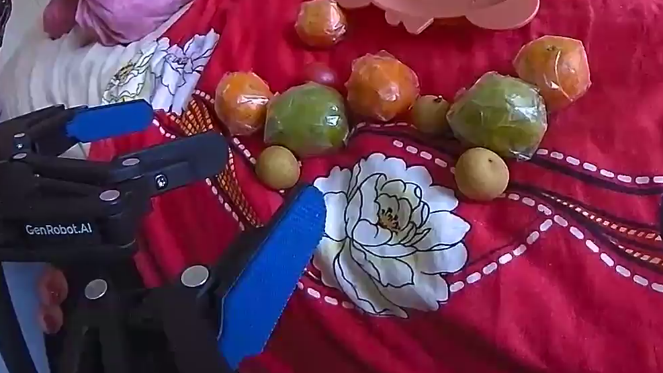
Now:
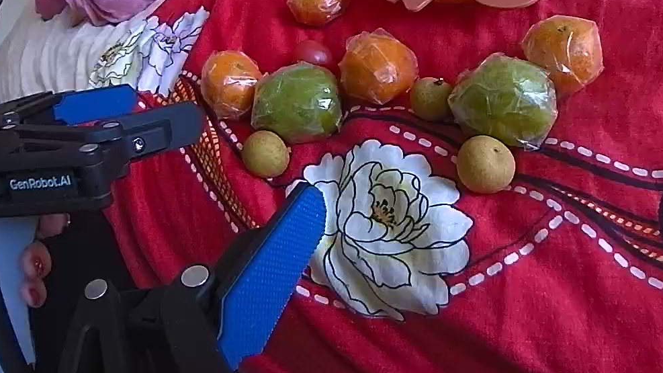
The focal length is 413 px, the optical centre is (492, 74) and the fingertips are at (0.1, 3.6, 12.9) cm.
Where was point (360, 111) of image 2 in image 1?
[366, 127]
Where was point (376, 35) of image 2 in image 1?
[379, 57]
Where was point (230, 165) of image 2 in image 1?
[245, 178]
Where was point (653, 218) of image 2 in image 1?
[637, 220]
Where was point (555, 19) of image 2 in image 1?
[545, 39]
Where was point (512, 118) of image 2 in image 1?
[504, 131]
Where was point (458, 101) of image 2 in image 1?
[455, 116]
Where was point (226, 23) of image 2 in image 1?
[236, 46]
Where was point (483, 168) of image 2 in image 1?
[479, 177]
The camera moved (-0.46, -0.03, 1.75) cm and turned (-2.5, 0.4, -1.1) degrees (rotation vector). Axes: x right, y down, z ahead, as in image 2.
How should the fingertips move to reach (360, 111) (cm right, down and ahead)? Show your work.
Same point in image 1: (366, 127)
Lens distortion: small
Without the rotation = (366, 127) rotated by (2.5, -0.4, 1.1) degrees = (363, 106)
Shift in y = 106 - 111 = -5 px, too small to triangulate
Estimated depth ≈ 22.4 cm
Right of the camera ≈ -7.5 cm
Down from the camera ≈ 2.1 cm
Offset = (right, down, depth) - fingertips = (-7.5, 2.1, 22.4) - (0.1, 3.6, 12.9) = (-7.6, -1.5, 9.5) cm
Between the fingers? no
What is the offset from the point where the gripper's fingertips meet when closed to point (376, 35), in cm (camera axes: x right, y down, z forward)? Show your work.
Same point in image 1: (379, 57)
Lens distortion: small
Without the rotation = (379, 57) rotated by (2.5, -0.4, 1.1) degrees = (376, 37)
Shift in y = 37 - 35 = 2 px, too small to triangulate
Estimated depth ≈ 22.0 cm
Right of the camera ≈ -6.4 cm
Down from the camera ≈ -2.1 cm
Offset = (right, down, depth) - fingertips = (-6.4, -2.1, 22.0) - (0.1, 3.6, 12.9) = (-6.5, -5.7, 9.1) cm
Between the fingers? no
